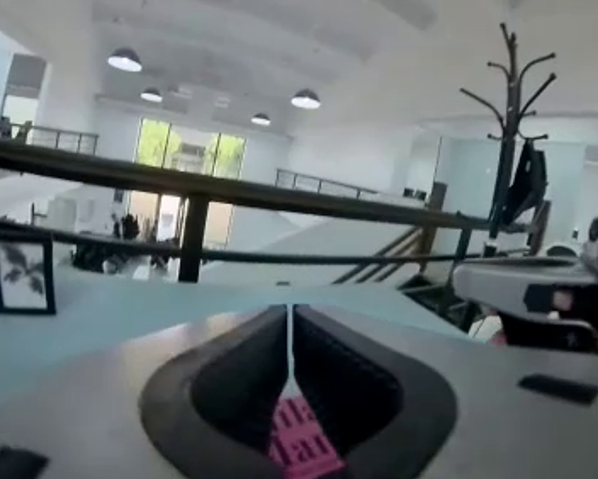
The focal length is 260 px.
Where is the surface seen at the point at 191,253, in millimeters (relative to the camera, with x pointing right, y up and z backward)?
(-317, -51, -733)

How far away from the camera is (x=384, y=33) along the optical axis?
10.541 feet

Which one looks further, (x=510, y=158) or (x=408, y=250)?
(x=408, y=250)

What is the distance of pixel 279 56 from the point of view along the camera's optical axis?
14.602ft

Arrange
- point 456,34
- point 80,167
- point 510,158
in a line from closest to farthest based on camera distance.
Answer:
point 80,167 < point 510,158 < point 456,34

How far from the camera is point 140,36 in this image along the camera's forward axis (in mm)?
3656

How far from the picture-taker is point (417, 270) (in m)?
3.476

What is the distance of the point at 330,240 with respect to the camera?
277.0 cm

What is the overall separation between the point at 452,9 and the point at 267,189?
3947 millimetres

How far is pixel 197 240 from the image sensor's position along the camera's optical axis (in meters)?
0.730

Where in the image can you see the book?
[308,462]

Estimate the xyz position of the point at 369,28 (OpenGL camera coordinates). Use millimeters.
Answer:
(1218, 3345, -3159)

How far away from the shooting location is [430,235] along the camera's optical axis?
337.0cm

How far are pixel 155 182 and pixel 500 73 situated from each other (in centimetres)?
369.3

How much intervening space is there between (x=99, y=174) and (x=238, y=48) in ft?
17.276

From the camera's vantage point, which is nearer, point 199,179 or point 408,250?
point 199,179

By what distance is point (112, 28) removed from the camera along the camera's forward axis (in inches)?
127.91

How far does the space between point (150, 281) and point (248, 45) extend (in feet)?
17.352
